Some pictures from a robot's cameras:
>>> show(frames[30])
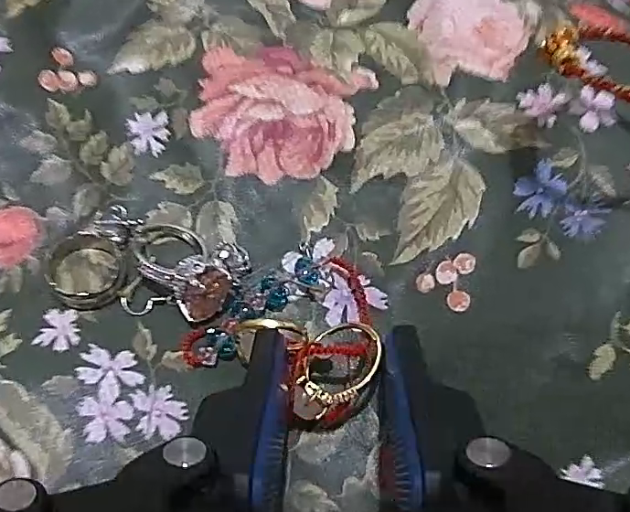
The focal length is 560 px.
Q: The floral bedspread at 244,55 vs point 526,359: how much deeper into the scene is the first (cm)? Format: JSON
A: {"estimate_cm": 5.5}
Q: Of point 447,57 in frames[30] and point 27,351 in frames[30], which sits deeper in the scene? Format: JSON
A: {"estimate": "point 447,57 in frames[30]"}
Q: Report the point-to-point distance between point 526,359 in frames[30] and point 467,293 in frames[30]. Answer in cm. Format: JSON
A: {"estimate_cm": 2.2}
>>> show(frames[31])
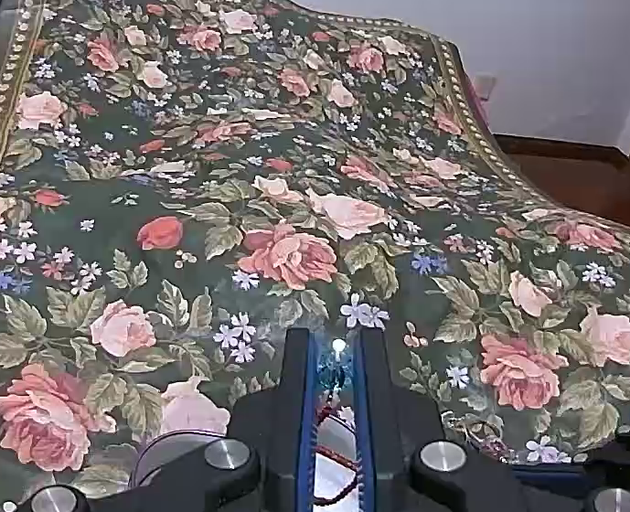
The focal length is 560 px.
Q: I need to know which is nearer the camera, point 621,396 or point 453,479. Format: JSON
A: {"estimate": "point 453,479"}
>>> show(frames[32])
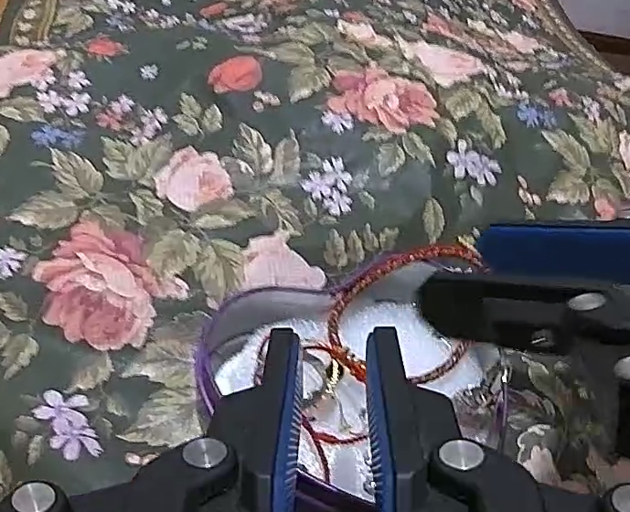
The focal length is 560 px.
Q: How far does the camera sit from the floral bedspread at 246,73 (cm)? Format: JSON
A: {"estimate_cm": 27.9}
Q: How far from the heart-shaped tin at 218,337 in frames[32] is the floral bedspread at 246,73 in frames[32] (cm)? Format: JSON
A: {"estimate_cm": 16.2}
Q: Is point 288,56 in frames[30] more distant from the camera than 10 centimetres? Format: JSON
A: {"estimate": true}
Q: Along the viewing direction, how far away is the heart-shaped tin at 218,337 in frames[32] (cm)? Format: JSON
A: {"estimate_cm": 17.0}
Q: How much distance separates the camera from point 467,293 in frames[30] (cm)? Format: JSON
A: {"estimate_cm": 13.4}
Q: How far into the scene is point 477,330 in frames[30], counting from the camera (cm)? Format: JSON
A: {"estimate_cm": 12.9}
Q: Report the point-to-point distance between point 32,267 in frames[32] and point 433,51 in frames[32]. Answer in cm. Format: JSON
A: {"estimate_cm": 26.5}
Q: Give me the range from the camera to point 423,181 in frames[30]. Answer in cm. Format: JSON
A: {"estimate_cm": 15.2}
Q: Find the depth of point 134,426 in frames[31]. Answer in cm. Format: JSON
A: {"estimate_cm": 23.9}
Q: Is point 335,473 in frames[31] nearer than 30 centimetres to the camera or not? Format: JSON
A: {"estimate": true}
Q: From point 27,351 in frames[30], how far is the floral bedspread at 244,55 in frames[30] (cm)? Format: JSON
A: {"estimate_cm": 11.5}
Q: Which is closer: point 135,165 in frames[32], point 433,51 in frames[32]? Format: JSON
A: {"estimate": "point 135,165 in frames[32]"}
